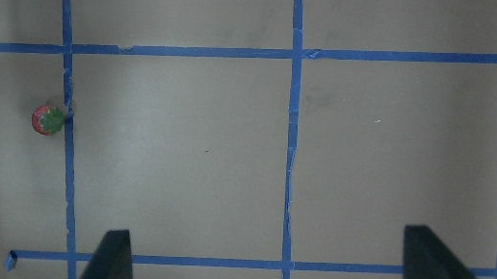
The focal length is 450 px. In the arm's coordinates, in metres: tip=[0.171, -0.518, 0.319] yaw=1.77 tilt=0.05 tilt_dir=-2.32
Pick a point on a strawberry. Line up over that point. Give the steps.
Strawberry: pixel (48, 118)
Spot straight below the gripper: (253, 112)
Gap right in the image ≈ -0.210 m
Gap up in the image ≈ 0.002 m
Image right, in the arm's axes = (cos(yaw), sin(yaw)) = (cos(1.77), sin(1.77)) = (-0.198, 0.980)
Image up, in the arm's axes = (-sin(yaw), cos(yaw)) = (-0.980, -0.198)
Move = gap right × image right + gap up × image up = -0.210 × (-0.198, 0.980) + 0.002 × (-0.980, -0.198) = (0.040, -0.206) m
Goal = tip + move = (0.171, -0.518) + (0.040, -0.206) = (0.211, -0.724) m
Length of the move = √(0.040² + (-0.206)²) = 0.210 m
Lined up to begin with (within 0.02 m)? 0.210 ≥ 0.02, so no
